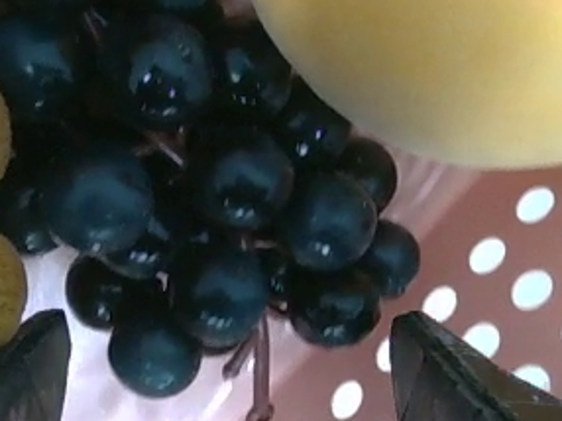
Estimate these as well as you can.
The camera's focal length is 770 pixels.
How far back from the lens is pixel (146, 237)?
14 centimetres
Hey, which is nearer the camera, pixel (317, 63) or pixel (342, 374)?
Pixel (317, 63)
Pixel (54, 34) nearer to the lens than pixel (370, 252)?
Yes
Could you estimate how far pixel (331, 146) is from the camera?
15 centimetres
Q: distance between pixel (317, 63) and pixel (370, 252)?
5 centimetres
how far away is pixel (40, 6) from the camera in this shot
12 centimetres
